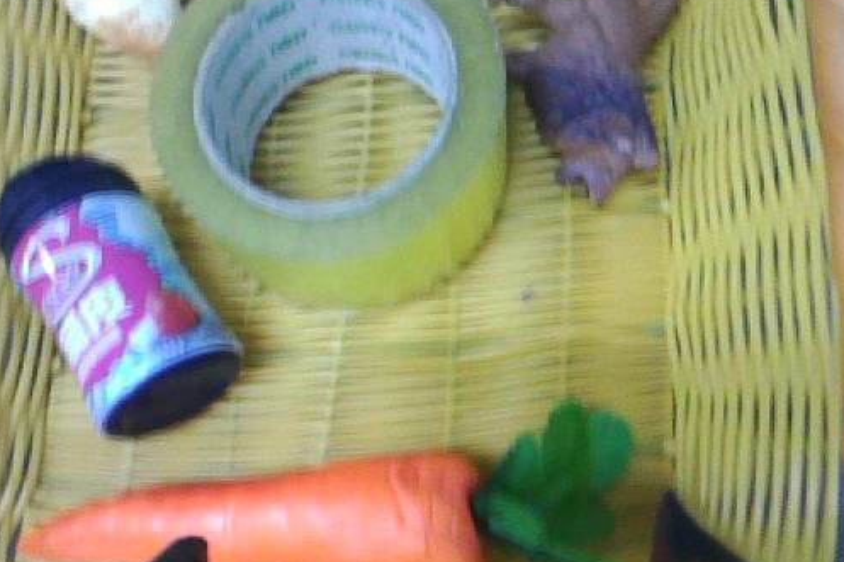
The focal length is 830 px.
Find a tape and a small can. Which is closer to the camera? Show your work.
Tape: pixel (257, 34), depth ≈ 27.8 cm
Small can: pixel (150, 352), depth ≈ 24.1 cm
Compare the depths: 24.1 < 27.8
Closer: small can
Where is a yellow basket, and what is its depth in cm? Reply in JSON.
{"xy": [705, 306], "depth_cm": 27.4}
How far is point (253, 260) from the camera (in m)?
0.256
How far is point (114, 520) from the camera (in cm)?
24.9
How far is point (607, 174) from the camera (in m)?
0.287
